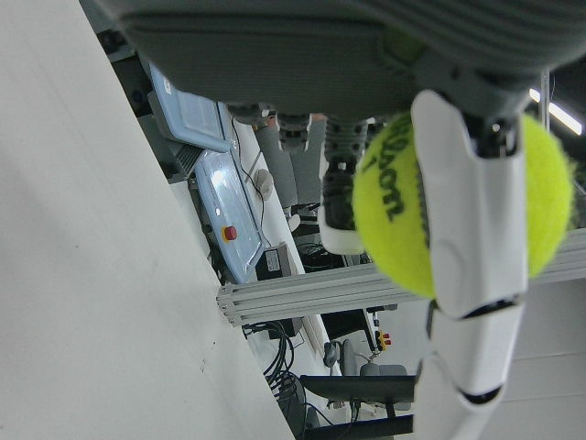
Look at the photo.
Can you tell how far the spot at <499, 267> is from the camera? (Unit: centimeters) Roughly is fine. Somewhere near 8 cm.
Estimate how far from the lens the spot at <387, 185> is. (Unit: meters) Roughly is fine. It's roughly 0.10 m from the lens.
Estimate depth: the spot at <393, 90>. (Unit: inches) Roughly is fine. Estimated at 3 in.
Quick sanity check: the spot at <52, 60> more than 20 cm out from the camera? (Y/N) Y
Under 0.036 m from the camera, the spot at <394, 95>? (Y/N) N
